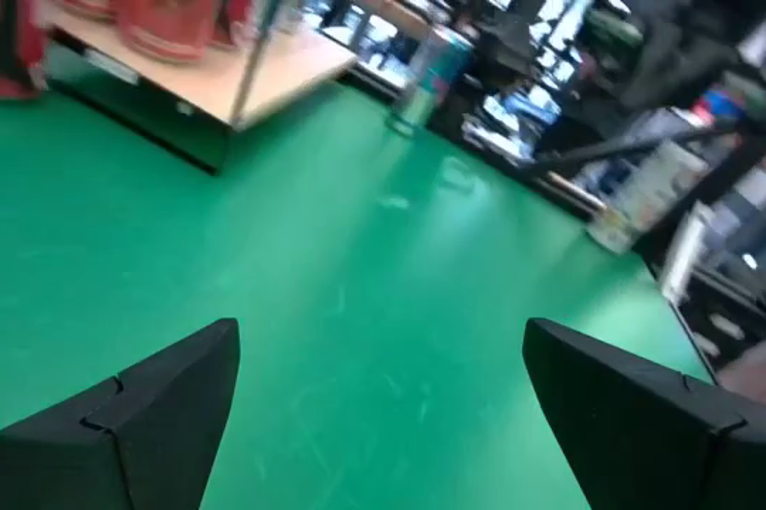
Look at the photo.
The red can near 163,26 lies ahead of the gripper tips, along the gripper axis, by 272 millimeters.
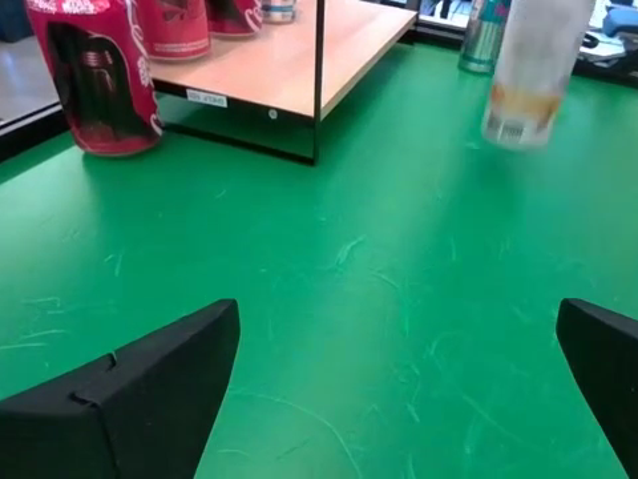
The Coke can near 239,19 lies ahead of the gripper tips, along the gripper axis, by 380 millimeters.
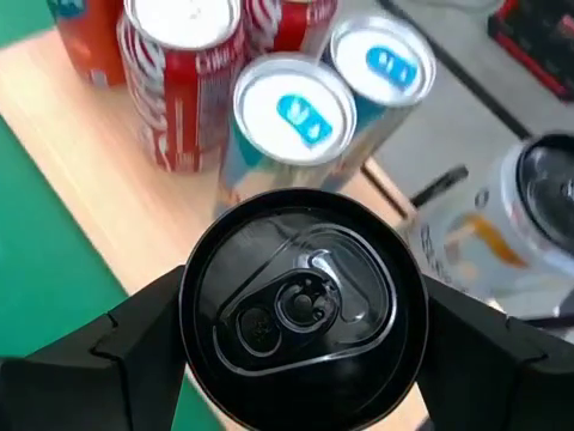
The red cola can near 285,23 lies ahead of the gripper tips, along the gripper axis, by 131 millimeters.
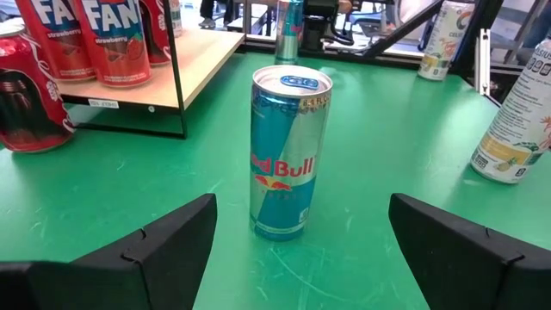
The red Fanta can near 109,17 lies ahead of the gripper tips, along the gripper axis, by 238 millimeters.
